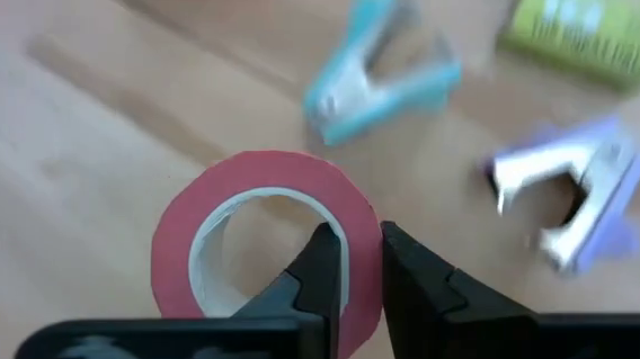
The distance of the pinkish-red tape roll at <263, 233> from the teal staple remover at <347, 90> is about 0.06 meters.
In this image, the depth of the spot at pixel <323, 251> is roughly 0.08 meters.
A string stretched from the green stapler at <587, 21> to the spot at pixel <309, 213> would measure 0.12 meters.
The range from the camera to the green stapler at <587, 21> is 0.13 meters.
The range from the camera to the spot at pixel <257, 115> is 0.15 meters.
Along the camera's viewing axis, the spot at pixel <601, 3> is 0.13 meters out.
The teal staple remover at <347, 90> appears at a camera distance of 0.13 meters.
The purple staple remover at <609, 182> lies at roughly 0.12 meters from the camera.
